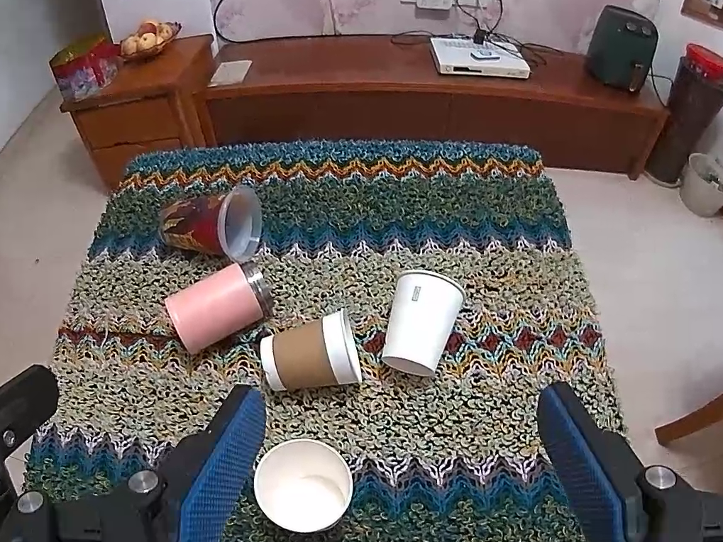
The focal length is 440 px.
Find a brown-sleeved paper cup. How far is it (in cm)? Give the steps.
Position in the image: (311, 351)
Edge pixels: (302, 324), (316, 388)
Span in pixels = √((316 - 302)² + (388 - 324)²) = 66 px
True span ≈ 5.9 cm
Distance from the camera = focal length × true span / span in pixels = 440 × 5.9 / 66 = 39.3 cm
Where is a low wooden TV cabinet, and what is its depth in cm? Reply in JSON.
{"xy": [433, 105], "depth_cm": 137.3}
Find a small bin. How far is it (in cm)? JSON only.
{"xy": [707, 184], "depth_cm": 144.3}
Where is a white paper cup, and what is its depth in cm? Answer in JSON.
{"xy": [421, 321], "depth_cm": 39.6}
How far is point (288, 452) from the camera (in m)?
0.299
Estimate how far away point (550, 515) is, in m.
0.342
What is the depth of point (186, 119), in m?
1.250
